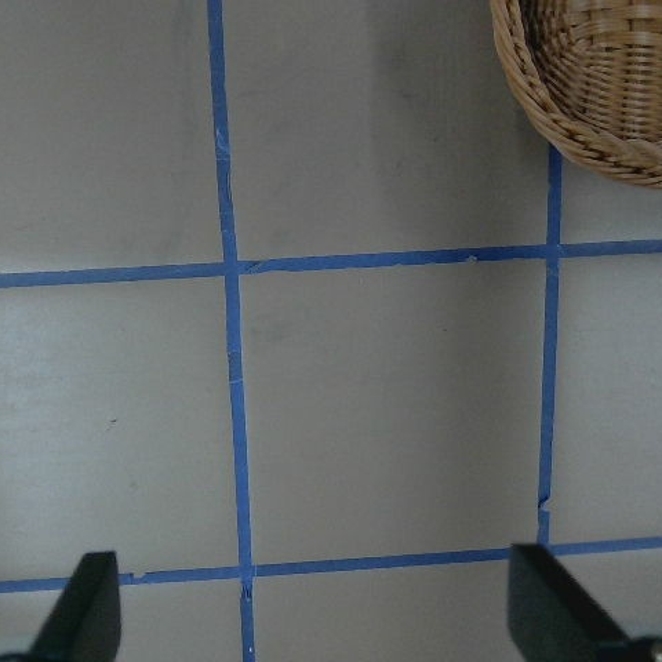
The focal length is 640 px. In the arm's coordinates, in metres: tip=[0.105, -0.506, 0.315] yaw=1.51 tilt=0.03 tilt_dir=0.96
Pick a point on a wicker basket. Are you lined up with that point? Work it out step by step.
Wicker basket: at (604, 72)
Going straight down, the gripper lands at: (267, 362)
Gap right in the image: about 0.233 m
Gap up in the image: about 0.202 m
Image right, in the arm's axes = (cos(yaw), sin(yaw)) = (cos(1.51), sin(1.51)) = (0.061, 0.998)
Image up, in the arm's axes = (-sin(yaw), cos(yaw)) = (-0.998, 0.061)
Move = gap right * image right + gap up * image up = 0.233 * (0.061, 0.998) + 0.202 * (-0.998, 0.061) = (-0.187, 0.245) m
Goal = tip + move = (0.105, -0.506) + (-0.187, 0.245) = (-0.082, -0.261) m
Length of the move = sqrt((-0.187)^2 + 0.245^2) = 0.308 m
Lined up (within 0.02 m)? 0.308 >= 0.02, so no
